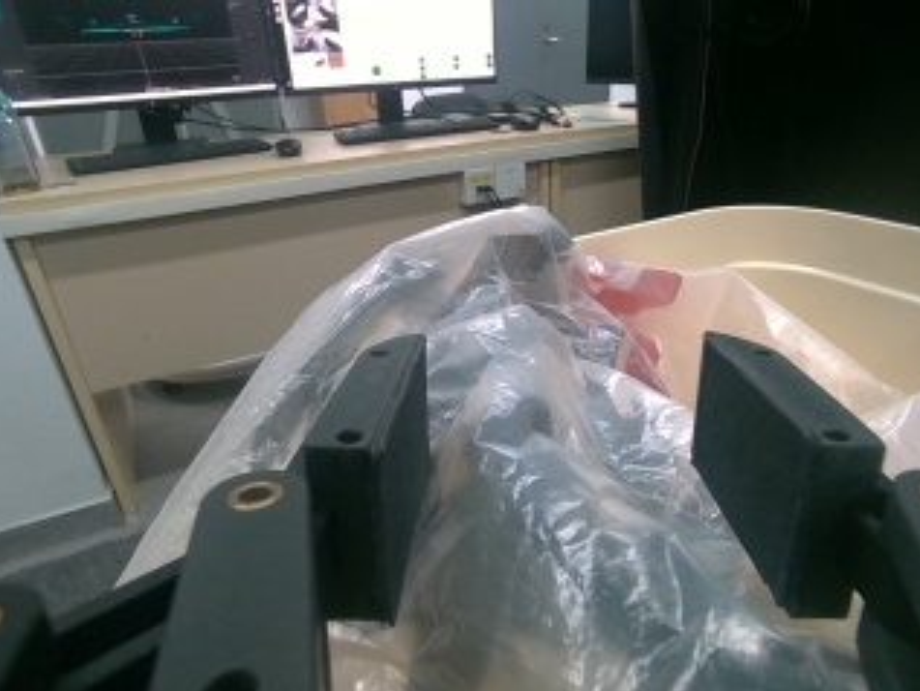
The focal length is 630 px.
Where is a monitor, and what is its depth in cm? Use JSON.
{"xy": [381, 47], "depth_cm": 166.3}
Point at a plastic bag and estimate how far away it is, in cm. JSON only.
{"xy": [587, 590], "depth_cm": 9.5}
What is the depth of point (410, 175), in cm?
144.4
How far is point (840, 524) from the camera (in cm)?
7.5
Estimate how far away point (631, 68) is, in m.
2.034
